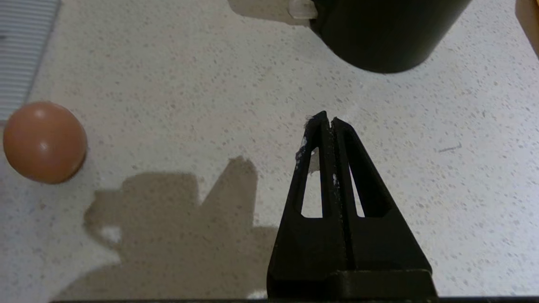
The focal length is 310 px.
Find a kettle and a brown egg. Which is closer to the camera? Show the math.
Kettle: pixel (395, 16), depth ≈ 23.8 cm
Brown egg: pixel (45, 142), depth ≈ 20.4 cm
Compare the depths: 20.4 < 23.8
Closer: brown egg
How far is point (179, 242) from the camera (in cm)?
22.9
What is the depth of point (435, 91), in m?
0.307
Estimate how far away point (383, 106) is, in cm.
29.3
